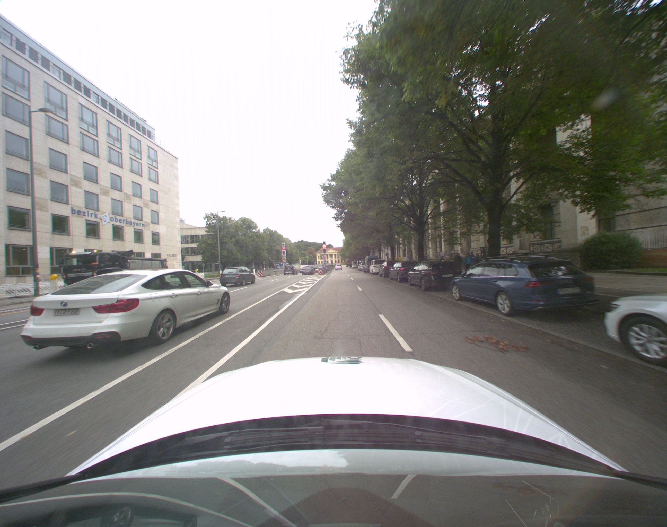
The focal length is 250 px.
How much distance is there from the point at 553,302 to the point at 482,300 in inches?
82.7

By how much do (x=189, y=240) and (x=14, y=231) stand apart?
59.2m

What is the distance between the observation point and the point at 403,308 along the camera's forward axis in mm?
8221

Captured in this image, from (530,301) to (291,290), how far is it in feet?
38.7

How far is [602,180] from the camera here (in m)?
9.87

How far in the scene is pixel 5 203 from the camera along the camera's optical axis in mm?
19814

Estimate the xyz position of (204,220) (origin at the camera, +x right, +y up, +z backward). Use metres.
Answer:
(-34.09, 10.49, -63.58)

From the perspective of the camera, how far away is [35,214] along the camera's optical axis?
21.7m

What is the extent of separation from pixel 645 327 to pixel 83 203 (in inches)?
1520

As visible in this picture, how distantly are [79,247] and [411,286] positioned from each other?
106 feet

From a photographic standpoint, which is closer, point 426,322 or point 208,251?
point 426,322

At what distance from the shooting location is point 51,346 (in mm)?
3303

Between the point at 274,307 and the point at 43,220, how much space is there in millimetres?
28000

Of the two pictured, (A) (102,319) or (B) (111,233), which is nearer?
(A) (102,319)

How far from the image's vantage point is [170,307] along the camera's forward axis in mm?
5278

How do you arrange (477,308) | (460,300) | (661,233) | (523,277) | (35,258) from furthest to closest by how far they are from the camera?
(35,258) > (661,233) > (460,300) > (477,308) > (523,277)

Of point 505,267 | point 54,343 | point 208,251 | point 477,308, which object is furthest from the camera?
point 208,251

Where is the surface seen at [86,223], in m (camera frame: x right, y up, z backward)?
(-26.38, 4.00, -26.12)

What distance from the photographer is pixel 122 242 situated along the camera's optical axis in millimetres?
30369

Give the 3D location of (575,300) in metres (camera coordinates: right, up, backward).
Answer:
(5.27, -0.84, -5.53)

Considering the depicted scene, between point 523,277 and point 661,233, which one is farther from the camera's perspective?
point 661,233

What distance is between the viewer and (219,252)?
54.2m

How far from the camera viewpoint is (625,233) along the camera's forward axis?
17288mm
